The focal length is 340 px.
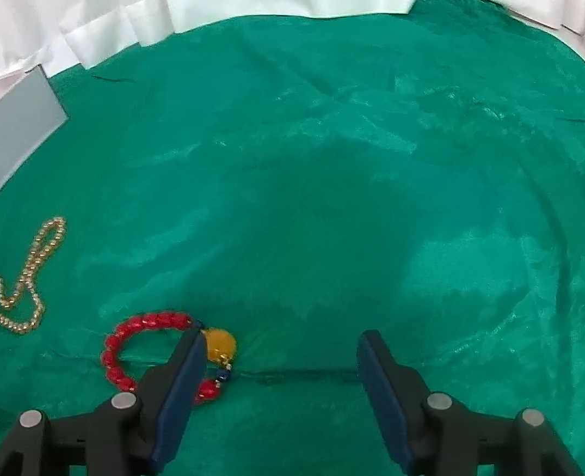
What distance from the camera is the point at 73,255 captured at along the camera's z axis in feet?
0.709

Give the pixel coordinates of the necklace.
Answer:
[25, 284]

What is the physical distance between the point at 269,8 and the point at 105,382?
568 millimetres

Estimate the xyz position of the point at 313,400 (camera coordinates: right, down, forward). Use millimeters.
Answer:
(10, 75, 142)

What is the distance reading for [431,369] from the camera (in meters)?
0.142

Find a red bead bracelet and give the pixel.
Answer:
(139, 333)

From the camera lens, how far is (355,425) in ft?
0.435

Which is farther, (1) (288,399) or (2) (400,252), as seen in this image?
(2) (400,252)

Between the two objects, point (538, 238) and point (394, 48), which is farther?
point (394, 48)

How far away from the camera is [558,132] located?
0.223 m

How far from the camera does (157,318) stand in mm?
174

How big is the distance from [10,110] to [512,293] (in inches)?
21.05

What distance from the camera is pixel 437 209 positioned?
0.639 feet

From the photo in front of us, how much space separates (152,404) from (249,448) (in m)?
0.083

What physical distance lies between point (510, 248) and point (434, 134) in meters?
0.112

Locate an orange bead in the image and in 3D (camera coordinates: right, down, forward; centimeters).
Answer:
(221, 343), at (-3.5, 5.2, 15.6)

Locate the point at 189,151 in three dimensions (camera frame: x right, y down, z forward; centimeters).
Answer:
(-8.6, -7.3, 26.5)

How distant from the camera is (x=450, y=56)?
1.032ft

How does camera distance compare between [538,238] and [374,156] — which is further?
[374,156]

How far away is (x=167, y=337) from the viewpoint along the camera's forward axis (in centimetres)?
16.9
